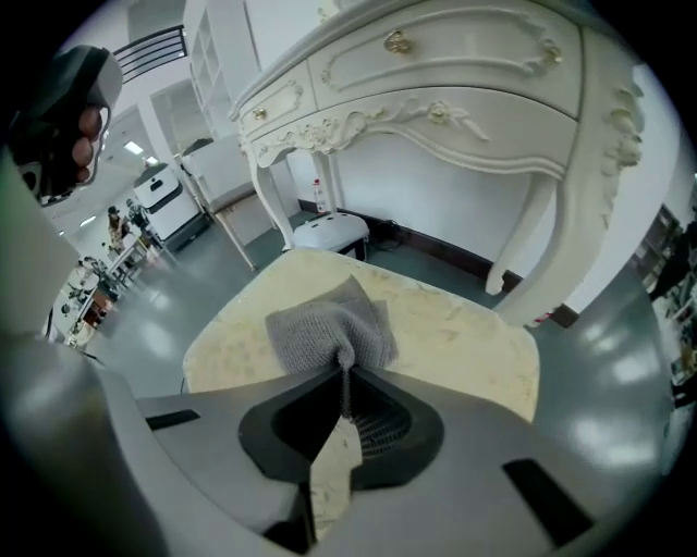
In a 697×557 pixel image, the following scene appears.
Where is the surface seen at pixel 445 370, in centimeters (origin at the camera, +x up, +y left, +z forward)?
(-7.0, -7.5, 10.7)

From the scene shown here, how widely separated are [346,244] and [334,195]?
0.543 m

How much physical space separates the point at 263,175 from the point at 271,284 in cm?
64.0

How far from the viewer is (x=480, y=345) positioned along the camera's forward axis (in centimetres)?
11.2

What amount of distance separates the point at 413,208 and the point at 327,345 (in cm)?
78.4

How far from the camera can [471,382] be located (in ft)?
0.317

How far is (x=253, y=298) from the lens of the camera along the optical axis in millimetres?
185

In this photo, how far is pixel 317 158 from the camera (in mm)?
731

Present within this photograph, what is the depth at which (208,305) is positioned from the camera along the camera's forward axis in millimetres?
784

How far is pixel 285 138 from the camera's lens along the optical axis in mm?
330

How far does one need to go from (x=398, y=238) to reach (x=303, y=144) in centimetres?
67.8

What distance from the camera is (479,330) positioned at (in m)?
0.120

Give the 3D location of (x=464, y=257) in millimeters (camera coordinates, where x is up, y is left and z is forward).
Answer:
(107, -537, 667)

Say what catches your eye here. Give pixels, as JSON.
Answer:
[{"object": "cloth", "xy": [327, 326]}, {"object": "ornate white dressing table", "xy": [457, 76]}]

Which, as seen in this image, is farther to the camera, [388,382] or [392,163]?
[392,163]

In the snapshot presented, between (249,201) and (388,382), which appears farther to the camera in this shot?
(249,201)

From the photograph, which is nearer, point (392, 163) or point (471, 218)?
point (471, 218)

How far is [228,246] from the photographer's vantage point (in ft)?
3.949
